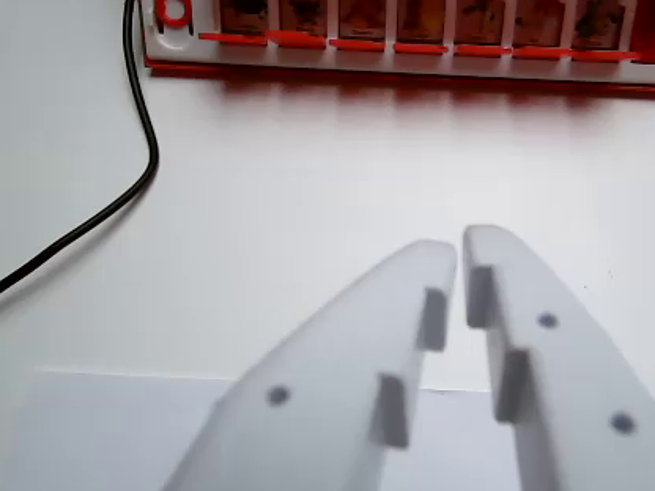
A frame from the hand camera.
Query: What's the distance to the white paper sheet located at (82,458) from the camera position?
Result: about 231 millimeters
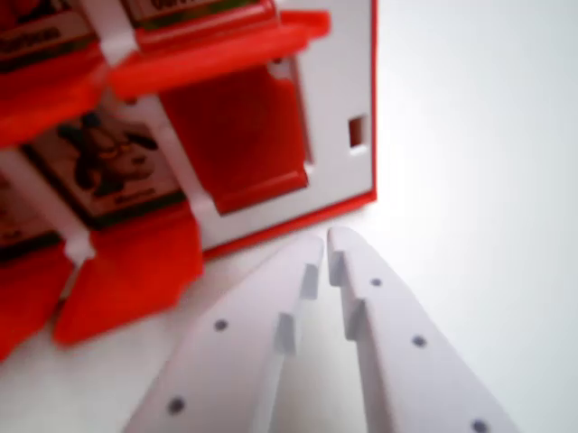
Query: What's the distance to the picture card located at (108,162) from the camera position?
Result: about 75 millimeters
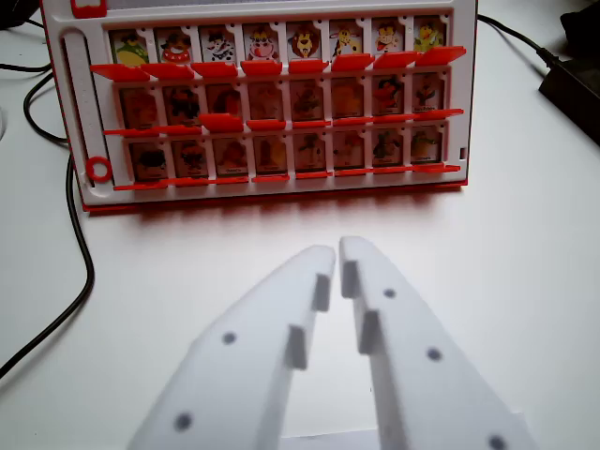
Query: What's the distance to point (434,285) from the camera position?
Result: about 226 millimeters
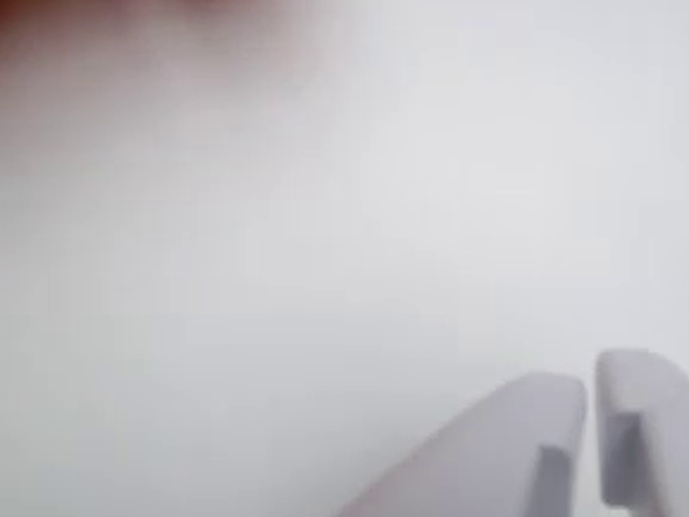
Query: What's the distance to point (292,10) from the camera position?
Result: about 117 millimeters
